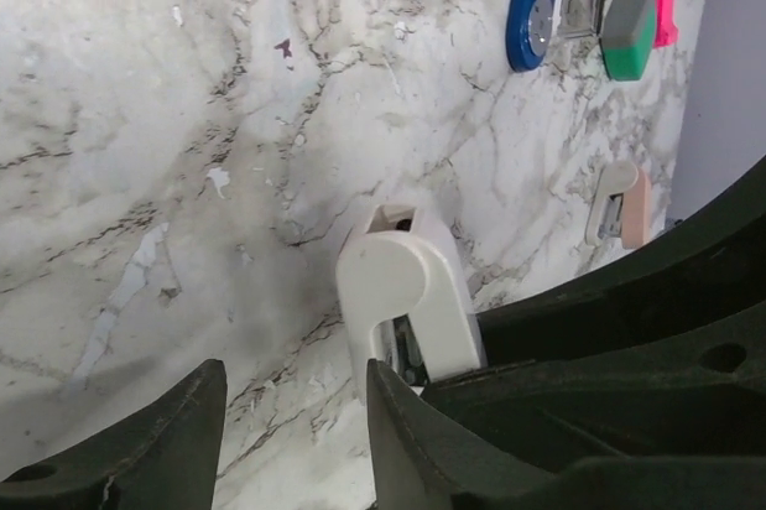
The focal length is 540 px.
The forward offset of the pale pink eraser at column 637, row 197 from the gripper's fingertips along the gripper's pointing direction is 23.6 cm.
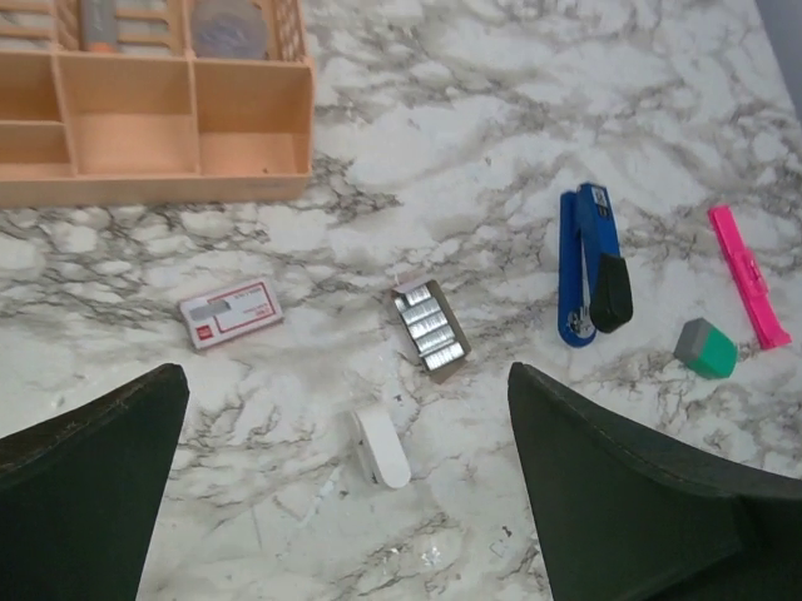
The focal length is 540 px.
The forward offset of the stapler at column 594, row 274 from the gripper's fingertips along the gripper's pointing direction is 23.6 cm.
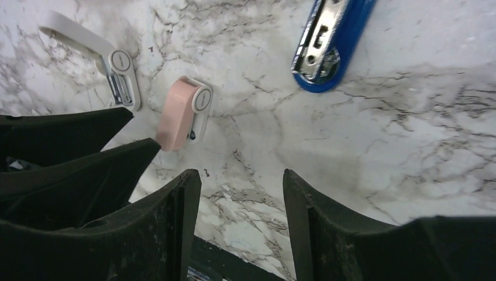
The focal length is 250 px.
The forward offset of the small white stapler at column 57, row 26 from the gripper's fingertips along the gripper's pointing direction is 12.9 cm.
